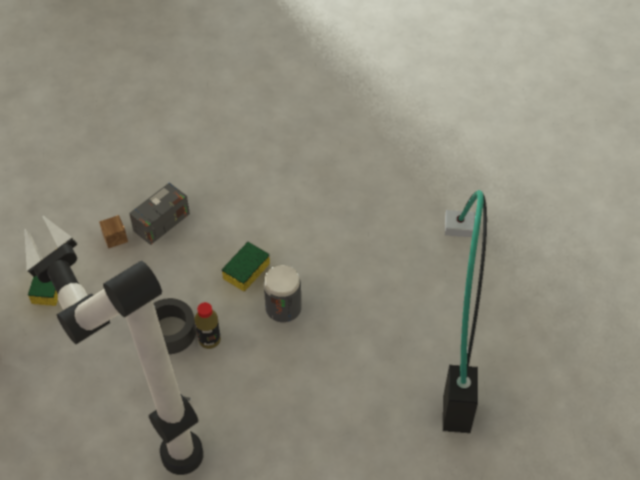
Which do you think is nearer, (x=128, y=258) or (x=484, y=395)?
(x=484, y=395)

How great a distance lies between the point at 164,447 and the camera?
203.6cm

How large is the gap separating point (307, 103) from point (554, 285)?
773 millimetres

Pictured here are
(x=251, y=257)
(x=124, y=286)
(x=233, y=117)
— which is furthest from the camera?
(x=233, y=117)

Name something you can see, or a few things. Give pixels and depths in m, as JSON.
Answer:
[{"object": "jar", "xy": [282, 293], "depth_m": 2.158}, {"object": "sponge", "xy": [246, 266], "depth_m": 2.290}]

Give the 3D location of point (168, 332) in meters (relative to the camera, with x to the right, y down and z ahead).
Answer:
(-0.321, 0.196, 2.233)

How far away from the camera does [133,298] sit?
1.62 m

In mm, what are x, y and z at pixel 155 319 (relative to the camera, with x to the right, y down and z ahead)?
(-265, 128, 1700)

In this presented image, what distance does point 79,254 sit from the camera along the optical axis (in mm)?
2355

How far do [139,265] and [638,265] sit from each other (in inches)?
47.51

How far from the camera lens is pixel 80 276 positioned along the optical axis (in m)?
2.32

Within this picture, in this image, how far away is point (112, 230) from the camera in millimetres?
2337

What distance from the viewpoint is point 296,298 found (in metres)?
2.19

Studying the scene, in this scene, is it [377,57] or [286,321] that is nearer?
[286,321]

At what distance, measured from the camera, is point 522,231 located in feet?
7.85

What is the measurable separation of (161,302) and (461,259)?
2.186 ft

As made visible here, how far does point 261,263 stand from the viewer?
229.6cm

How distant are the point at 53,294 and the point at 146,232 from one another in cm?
24.4
